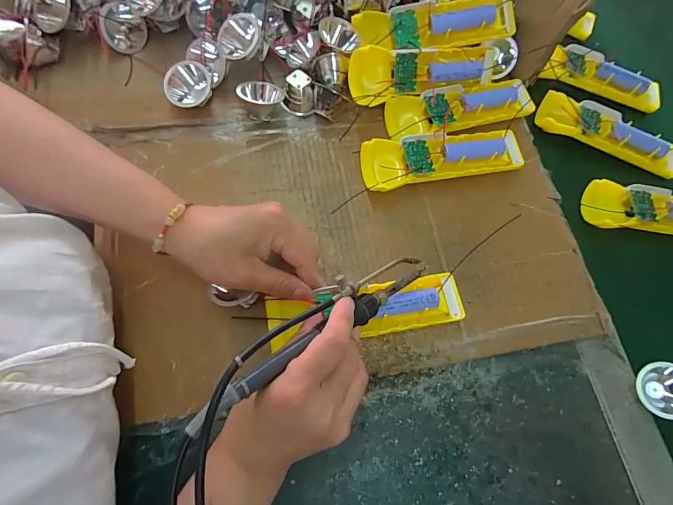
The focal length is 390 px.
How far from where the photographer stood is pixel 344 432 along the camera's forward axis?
0.244 meters

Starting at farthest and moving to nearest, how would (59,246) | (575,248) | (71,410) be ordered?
(575,248) → (59,246) → (71,410)

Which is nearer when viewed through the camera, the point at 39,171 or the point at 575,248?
the point at 39,171

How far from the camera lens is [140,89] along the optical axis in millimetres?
382

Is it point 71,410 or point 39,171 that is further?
point 39,171

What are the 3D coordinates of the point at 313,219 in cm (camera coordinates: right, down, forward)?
(-2.1, -3.1, 36.9)

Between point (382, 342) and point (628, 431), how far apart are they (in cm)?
20.4

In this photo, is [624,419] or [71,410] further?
[624,419]

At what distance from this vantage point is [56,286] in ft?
0.742

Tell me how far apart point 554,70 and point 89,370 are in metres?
0.516

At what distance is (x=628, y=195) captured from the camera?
370mm

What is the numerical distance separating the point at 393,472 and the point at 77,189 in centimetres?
29.8

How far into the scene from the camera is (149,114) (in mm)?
377

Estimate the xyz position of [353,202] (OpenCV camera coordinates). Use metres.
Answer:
(0.016, -0.048, 0.374)

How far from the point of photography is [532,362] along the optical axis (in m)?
0.322

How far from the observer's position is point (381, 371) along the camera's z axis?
1.035ft

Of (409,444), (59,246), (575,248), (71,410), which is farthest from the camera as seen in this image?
(575,248)

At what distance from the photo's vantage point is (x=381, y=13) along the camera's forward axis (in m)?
0.382

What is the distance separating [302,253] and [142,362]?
0.155 m

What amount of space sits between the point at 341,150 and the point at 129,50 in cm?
22.5

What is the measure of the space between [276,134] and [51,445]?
0.303 metres

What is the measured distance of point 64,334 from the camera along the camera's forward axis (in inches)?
8.67

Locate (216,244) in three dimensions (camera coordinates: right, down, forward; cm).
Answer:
(-8.2, -0.6, 27.2)
